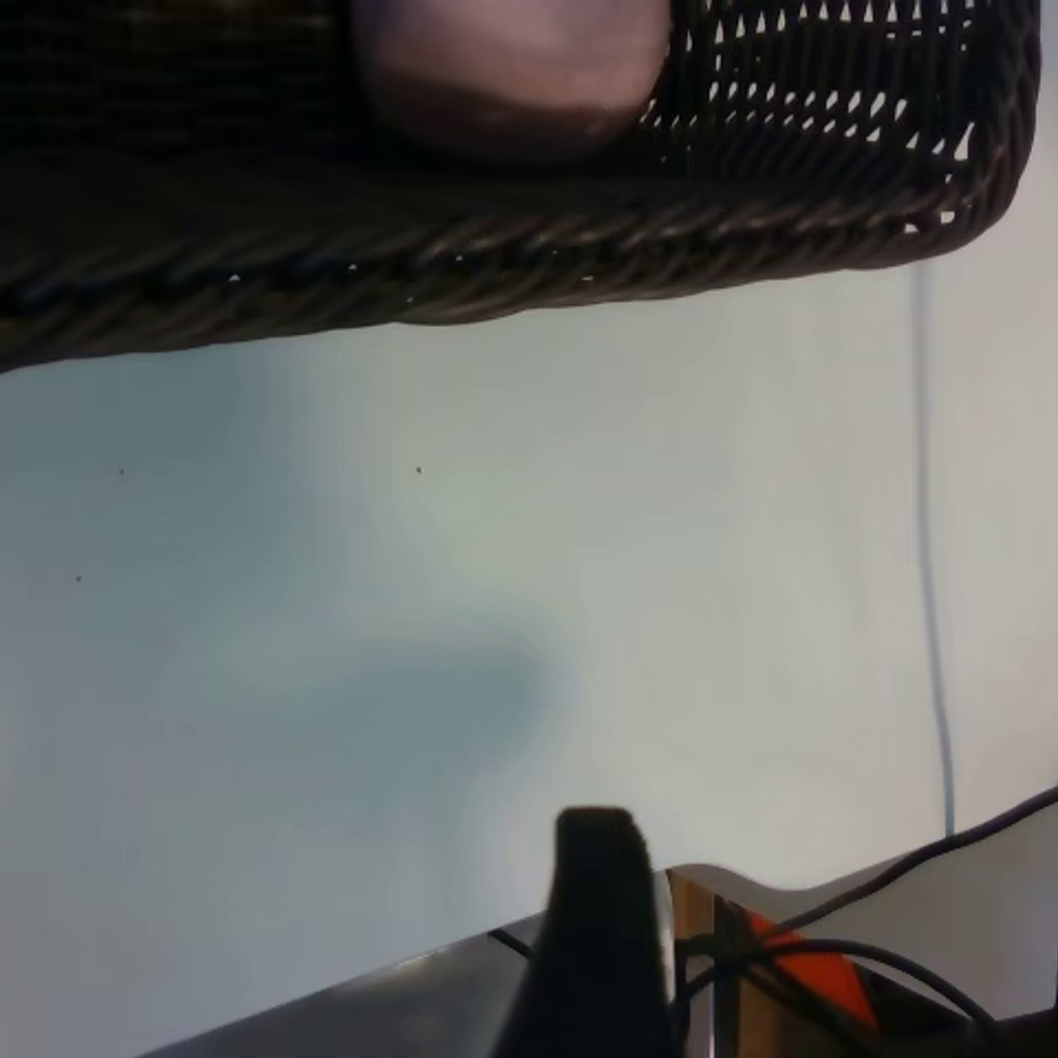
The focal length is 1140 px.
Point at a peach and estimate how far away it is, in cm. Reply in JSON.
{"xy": [505, 78], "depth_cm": 28.0}
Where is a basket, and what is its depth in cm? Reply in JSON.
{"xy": [281, 263], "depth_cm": 19.0}
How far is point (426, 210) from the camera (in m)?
0.207
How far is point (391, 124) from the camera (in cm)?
29.2
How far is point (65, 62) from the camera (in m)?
0.256
